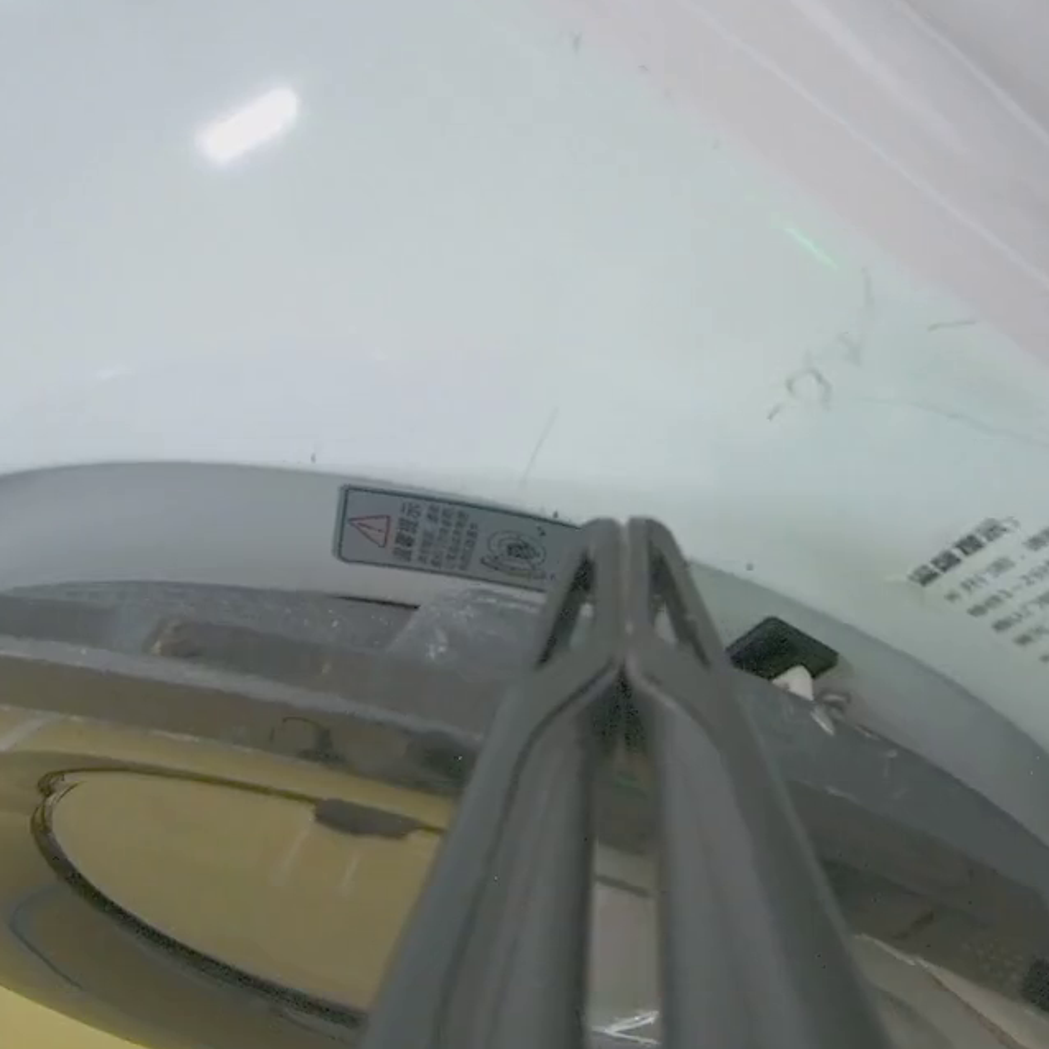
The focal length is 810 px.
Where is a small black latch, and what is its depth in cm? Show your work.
Position in the image: (768, 648)
Opposite edges: (741, 635), (822, 675)
Size in the image = √((822 − 741)² + (675 − 635)²) = 90 px
Actual size ≈ 1.8 cm
Depth = focal length × actual size / size in the image = 810 × 1.8 / 90 = 16.2 cm
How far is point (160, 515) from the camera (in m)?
0.158
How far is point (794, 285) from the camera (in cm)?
11.0
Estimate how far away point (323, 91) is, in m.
0.103
